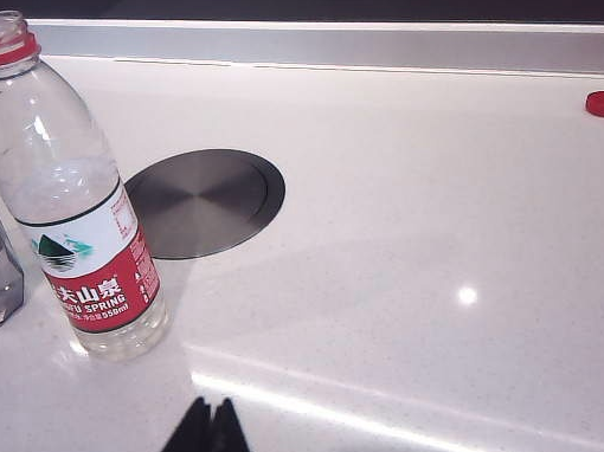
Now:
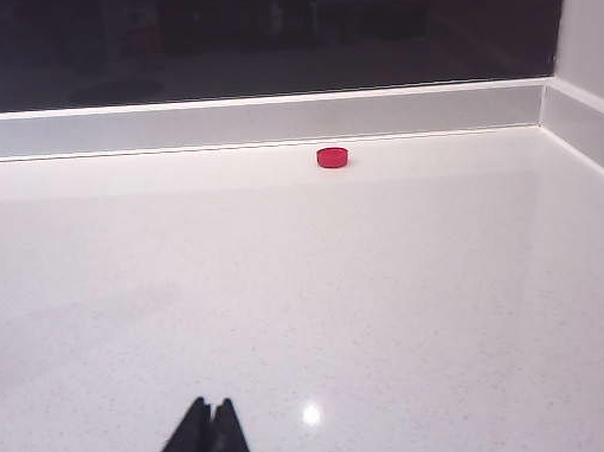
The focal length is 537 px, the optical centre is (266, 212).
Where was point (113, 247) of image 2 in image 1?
[388, 185]
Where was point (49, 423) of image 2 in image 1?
[376, 348]
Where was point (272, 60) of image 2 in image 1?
out of view
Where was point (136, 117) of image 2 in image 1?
[394, 36]
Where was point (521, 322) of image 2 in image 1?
out of view
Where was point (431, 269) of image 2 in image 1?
out of view
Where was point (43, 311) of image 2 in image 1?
[345, 243]
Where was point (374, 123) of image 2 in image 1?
out of view
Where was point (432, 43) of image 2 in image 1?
out of view
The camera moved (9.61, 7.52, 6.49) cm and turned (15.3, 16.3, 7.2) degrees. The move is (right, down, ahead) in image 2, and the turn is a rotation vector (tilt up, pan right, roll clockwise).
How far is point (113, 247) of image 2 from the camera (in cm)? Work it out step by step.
Match in image 1: (388, 185)
Lens distortion: small
Without the rotation = (388, 185) rotated by (-15.3, -16.3, -7.2) degrees = (238, 324)
Parallax in x = 238 − 113 = 125 px
Pixels from centre = 238 − 266 = -28 px
Depth = (focal length × move right − pixels from centre × move ahead) / parallax = (537 × 9.61 − (-28) × 6.49) / 125 = (5160.57 − (-181.72)) / 125 = 5342.29 / 125 = 42.7 cm
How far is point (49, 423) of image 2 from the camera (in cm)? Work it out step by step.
Match in image 1: (376, 348)
Lens distortion: small
Without the rotation = (376, 348) rotated by (-15.3, -16.3, -7.2) degrees = (252, 504)
Parallax in x = 252 − 49 = 203 px
Pixels from centre = 252 − 266 = -14 px
Depth = (focal length × move right − pixels from centre × move ahead) / parallax = (537 × 9.61 − (-14) × 6.49) / 203 = (5160.57 − (-90.86)) / 203 = 5251.43 / 203 = 25.9 cm
